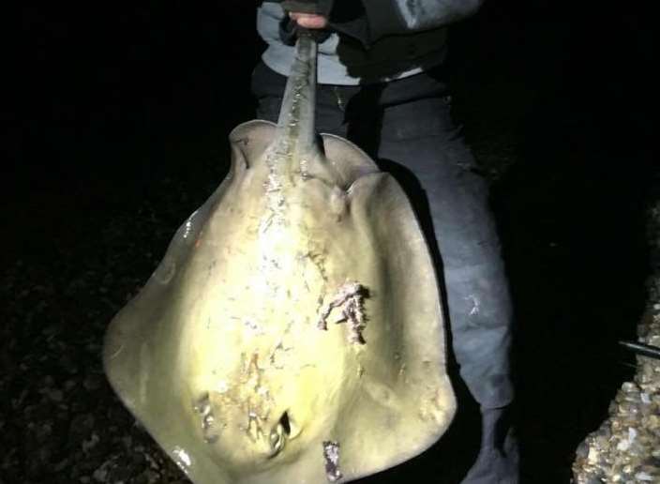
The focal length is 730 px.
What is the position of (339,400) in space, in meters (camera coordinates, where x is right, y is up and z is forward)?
(0.01, -0.24, 1.11)

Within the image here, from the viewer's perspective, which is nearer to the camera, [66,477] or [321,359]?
[321,359]

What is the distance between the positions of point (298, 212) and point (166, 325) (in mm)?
314

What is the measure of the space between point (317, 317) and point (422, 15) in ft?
1.83

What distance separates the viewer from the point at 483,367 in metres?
1.39

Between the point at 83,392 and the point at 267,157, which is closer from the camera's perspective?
the point at 267,157

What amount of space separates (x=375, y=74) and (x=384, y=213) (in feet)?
1.32

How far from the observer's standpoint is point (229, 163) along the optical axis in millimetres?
3273

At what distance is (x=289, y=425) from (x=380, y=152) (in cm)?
60

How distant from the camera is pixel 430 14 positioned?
1262mm

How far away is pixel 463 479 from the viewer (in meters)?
1.46

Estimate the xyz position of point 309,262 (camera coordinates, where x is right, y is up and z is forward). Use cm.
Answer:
(-3, -3, 112)

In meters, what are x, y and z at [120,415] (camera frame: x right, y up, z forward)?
(-0.58, -0.49, 2.03)

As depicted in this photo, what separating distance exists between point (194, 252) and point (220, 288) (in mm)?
117

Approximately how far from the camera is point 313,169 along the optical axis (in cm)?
117

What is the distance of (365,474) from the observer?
1.08 meters

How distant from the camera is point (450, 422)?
40.9 inches

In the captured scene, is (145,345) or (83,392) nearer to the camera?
(145,345)

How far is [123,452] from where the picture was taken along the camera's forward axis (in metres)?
1.93

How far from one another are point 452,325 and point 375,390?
34 cm

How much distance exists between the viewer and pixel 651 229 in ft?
9.07
